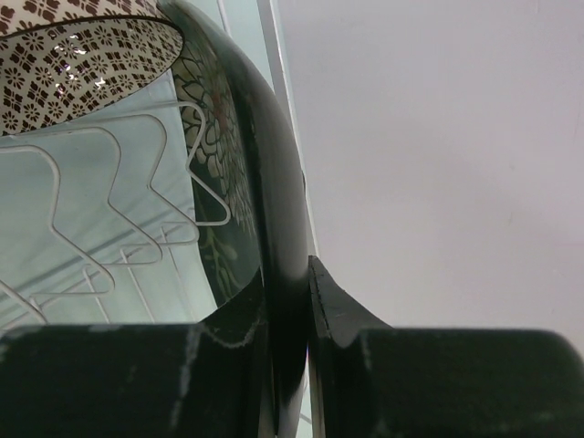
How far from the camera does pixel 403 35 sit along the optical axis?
11.41 inches

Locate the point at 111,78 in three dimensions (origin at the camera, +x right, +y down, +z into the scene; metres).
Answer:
(-0.098, -0.074, 0.195)

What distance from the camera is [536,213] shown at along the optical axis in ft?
0.926

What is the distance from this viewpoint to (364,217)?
0.392 metres

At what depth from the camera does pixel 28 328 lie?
36 millimetres

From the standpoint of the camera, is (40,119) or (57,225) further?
(57,225)

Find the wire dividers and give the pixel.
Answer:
(119, 201)

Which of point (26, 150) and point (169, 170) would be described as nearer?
point (26, 150)

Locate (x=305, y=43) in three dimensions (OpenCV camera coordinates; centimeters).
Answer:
(1.2, -16.6, 34.8)

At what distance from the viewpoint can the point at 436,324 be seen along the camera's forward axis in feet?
1.279

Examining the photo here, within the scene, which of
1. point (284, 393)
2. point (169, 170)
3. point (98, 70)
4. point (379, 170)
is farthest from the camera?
point (379, 170)

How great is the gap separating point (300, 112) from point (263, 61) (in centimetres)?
6.4

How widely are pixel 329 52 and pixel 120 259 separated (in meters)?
0.258

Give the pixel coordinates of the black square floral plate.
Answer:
(228,182)

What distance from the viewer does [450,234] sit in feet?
1.103

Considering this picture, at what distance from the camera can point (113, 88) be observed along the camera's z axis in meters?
0.198

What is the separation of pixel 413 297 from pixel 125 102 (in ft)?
1.098

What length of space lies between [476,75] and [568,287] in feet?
0.618

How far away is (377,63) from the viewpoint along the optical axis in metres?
0.313
